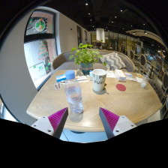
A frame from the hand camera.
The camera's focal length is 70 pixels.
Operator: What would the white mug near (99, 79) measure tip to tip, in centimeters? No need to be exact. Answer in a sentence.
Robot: Physically, the white mug near (99, 79) is about 15 centimeters in length.
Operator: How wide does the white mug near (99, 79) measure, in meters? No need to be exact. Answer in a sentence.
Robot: A gripper closing on the white mug near (99, 79) needs an opening of about 0.08 meters.
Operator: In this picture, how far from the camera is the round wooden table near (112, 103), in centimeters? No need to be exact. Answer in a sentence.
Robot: From the lens, the round wooden table near (112, 103) is about 35 centimeters away.
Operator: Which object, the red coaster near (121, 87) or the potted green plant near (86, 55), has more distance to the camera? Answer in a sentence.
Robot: As for the red coaster near (121, 87) and the potted green plant near (86, 55), the farther away is the potted green plant.
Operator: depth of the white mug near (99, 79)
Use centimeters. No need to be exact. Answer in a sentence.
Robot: The z-distance from the camera to the white mug near (99, 79) is 38 centimeters.
